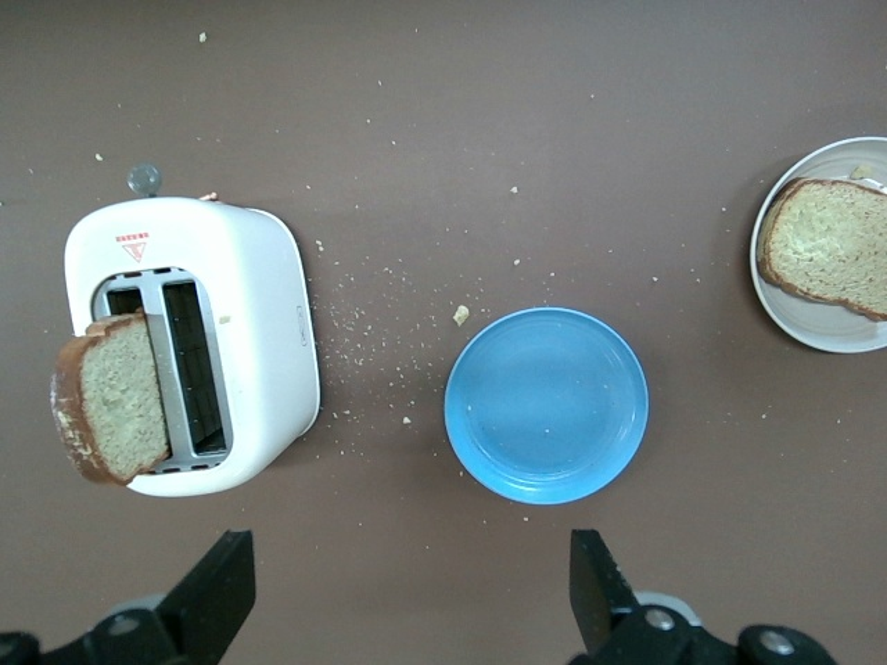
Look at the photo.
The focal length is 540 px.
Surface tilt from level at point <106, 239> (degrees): 1°
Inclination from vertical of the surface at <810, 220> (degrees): 87°
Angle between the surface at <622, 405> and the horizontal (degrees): 18°
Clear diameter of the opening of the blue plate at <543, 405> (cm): 18.7 cm
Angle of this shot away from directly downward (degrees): 8°
